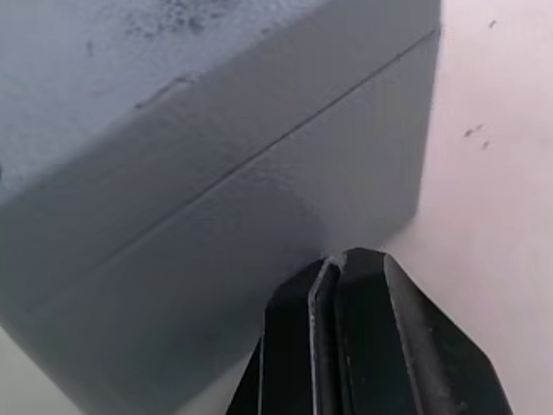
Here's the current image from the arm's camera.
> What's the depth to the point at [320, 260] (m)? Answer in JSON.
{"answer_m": 0.094}
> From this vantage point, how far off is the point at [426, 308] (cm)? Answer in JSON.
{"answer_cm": 7.6}
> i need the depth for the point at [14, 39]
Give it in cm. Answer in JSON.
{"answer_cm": 7.7}
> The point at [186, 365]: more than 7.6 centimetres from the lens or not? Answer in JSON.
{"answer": true}
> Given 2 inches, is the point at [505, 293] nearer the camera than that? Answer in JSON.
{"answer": false}
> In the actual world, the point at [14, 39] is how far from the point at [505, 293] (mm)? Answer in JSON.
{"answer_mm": 82}
